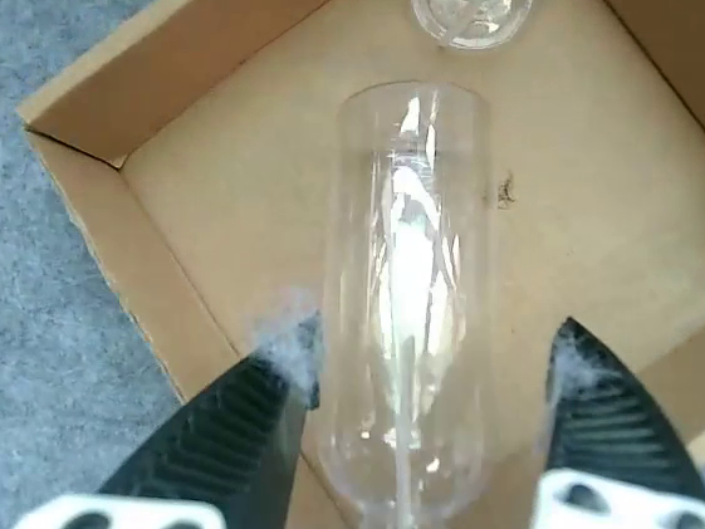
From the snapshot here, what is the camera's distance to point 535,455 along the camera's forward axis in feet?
0.518

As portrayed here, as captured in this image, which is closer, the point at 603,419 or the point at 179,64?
the point at 603,419

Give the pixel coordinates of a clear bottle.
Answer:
[409,204]

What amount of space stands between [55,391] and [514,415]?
13.8 cm

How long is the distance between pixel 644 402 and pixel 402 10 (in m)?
0.123

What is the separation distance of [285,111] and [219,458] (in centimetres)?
10.7

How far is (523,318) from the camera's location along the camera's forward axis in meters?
0.160

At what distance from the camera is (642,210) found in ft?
0.512

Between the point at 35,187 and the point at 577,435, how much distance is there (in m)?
0.169

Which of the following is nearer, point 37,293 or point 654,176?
point 654,176

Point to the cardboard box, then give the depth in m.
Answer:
(87,114), 0.146 m

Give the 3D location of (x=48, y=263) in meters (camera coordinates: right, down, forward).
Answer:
(-0.095, 0.000, 0.178)

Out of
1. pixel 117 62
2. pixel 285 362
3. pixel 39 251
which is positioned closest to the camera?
pixel 285 362

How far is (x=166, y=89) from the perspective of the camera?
0.514 ft

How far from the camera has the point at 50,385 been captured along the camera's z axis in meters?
0.178

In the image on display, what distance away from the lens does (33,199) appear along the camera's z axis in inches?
7.03

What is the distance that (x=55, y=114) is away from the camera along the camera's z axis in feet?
0.460

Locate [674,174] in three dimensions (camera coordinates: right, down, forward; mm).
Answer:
(88, -25, 155)

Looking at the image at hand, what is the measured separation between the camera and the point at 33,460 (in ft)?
0.584
